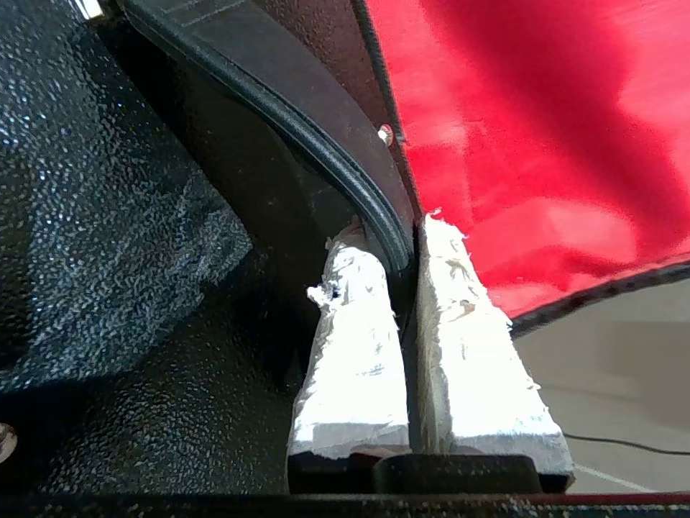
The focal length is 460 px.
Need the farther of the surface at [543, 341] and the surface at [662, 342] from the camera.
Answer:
the surface at [543, 341]
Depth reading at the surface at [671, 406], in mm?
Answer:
465mm
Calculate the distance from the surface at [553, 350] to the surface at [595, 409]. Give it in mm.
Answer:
115mm
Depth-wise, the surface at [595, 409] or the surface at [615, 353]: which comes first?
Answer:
the surface at [615, 353]
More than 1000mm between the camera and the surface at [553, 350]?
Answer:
nope
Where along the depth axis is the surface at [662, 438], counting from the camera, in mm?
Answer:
511mm
